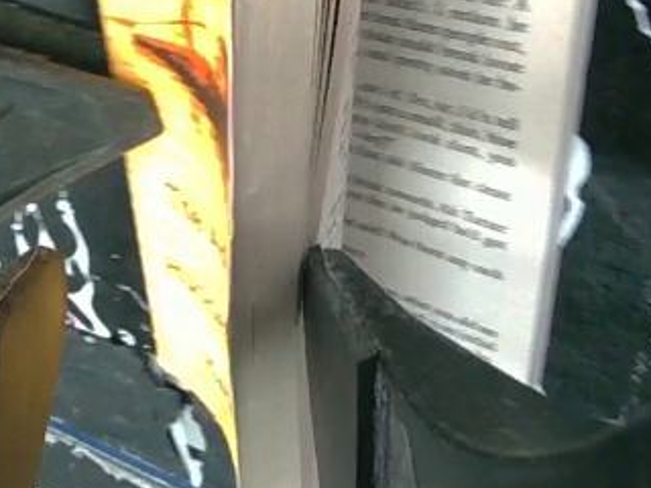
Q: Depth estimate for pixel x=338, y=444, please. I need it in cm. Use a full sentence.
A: The estimated depth of pixel x=338, y=444 from the camera is 10.7 cm.
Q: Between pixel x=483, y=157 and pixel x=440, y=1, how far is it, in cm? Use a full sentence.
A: A straight line from pixel x=440, y=1 to pixel x=483, y=157 would be 3.5 cm long.
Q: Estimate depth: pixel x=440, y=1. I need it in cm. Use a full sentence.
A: From the viewpoint of this photo, pixel x=440, y=1 is 17.4 cm away.
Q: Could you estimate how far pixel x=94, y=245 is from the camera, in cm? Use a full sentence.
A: By my estimate, pixel x=94, y=245 is 28.9 cm from the camera.
